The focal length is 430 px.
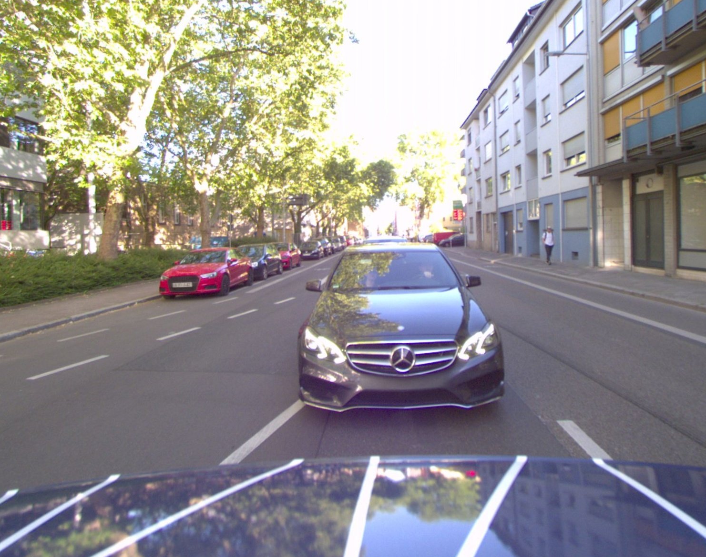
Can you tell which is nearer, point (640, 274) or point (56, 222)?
point (640, 274)

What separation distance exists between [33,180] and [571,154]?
3094 cm

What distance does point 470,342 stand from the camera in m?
3.63

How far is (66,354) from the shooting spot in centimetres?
735

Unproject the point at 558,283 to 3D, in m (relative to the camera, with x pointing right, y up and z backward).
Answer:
(6.98, -0.16, -14.27)

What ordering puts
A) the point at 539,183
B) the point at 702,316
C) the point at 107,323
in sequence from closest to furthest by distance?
the point at 702,316 → the point at 107,323 → the point at 539,183

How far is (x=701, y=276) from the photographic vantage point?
11434 mm

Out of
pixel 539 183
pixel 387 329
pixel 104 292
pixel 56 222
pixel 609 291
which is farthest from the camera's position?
pixel 56 222

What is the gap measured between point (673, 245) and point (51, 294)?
690 inches

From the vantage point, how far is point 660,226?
1296 cm

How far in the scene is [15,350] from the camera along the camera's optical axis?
8.00 m

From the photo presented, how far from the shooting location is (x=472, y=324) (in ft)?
13.2

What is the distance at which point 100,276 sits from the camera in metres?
14.0

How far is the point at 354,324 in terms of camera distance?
4.03 m

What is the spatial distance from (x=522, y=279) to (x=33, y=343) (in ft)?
46.9

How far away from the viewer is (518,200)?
87.5 feet

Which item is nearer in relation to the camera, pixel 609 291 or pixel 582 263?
pixel 609 291

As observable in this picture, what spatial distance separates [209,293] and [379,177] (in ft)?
122

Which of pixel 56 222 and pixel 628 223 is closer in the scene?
pixel 628 223

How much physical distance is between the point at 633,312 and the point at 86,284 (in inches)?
567

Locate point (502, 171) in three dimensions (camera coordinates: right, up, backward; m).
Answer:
(10.93, 7.79, -30.10)

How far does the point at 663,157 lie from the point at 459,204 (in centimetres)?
5062

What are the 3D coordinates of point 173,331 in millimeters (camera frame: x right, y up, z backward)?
(-3441, -981, -8778)
